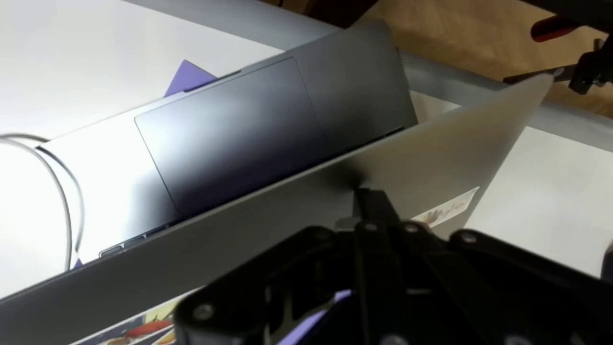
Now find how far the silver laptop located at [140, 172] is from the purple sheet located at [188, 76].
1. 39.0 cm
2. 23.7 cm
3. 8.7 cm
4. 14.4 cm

3.

